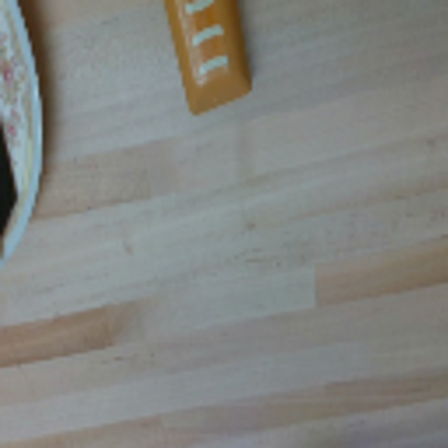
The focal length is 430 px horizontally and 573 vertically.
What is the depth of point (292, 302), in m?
0.395
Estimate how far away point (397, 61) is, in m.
0.320
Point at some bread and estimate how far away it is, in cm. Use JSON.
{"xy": [208, 54], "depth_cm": 29.7}
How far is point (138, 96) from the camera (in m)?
0.332
